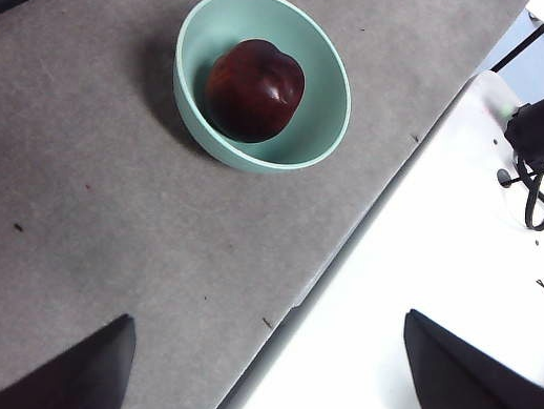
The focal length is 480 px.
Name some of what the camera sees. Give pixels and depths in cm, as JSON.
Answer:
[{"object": "bowl", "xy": [202, 36], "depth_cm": 31.1}]

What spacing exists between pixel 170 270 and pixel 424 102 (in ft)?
0.937

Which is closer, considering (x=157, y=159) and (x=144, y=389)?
(x=144, y=389)

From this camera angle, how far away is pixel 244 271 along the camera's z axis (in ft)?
1.037

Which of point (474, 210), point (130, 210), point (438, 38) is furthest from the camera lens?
point (438, 38)

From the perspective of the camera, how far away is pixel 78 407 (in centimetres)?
9.2

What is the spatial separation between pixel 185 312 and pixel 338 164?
168mm

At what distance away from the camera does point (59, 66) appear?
29.2cm

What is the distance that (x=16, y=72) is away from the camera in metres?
0.280

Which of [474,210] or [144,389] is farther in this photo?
[474,210]

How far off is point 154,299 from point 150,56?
0.532 feet

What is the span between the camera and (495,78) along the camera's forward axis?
1.648ft

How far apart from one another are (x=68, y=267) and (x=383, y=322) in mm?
224

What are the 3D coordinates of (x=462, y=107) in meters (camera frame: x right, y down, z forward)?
(0.185, -0.094, 0.466)

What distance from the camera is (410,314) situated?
0.390 ft

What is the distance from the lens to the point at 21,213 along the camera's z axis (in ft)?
0.860

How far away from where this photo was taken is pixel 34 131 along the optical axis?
276 mm

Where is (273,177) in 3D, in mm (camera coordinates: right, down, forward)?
(1, -20, 346)
